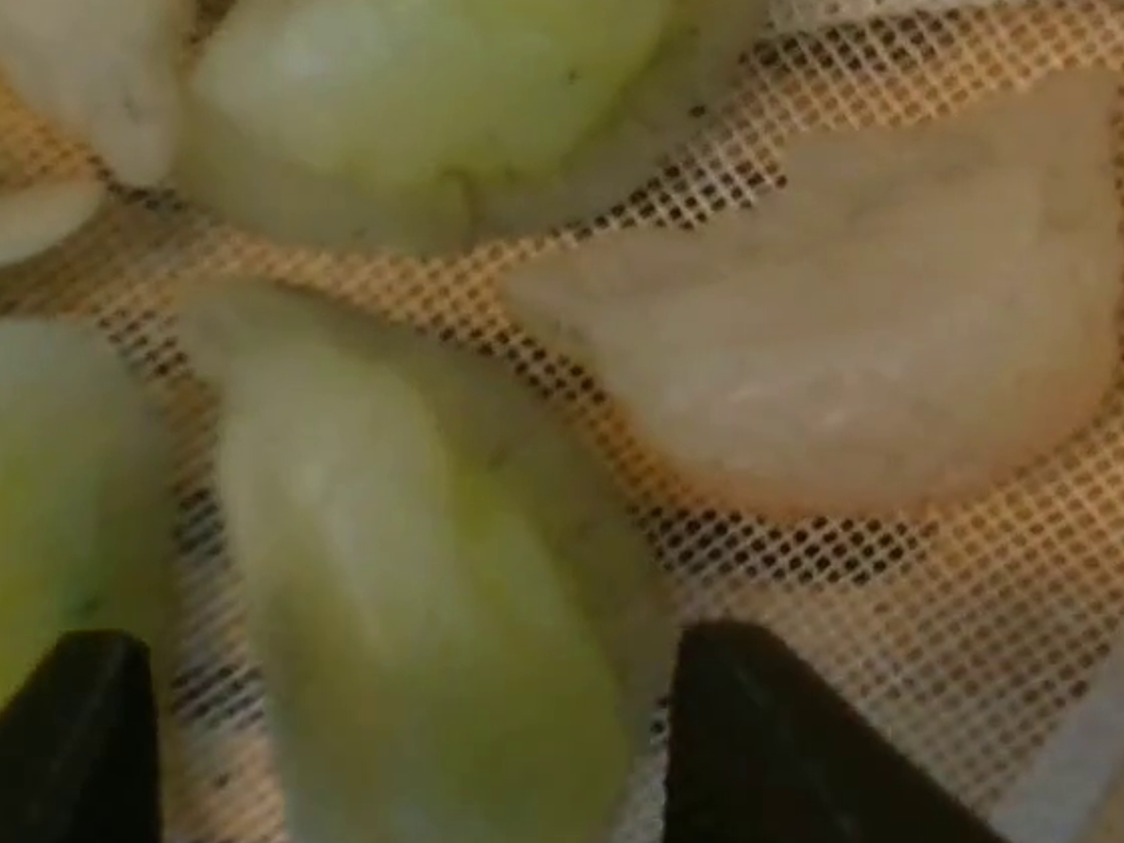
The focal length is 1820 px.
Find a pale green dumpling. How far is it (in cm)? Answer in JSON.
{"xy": [412, 538], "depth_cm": 11.5}
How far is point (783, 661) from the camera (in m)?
0.107
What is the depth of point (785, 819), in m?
0.091
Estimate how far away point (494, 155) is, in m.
0.125
